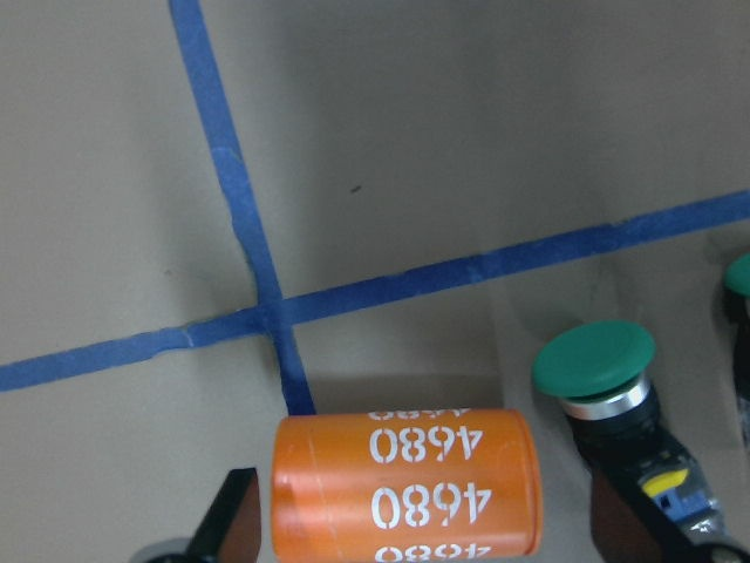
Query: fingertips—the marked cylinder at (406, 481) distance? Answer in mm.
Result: 4 mm.
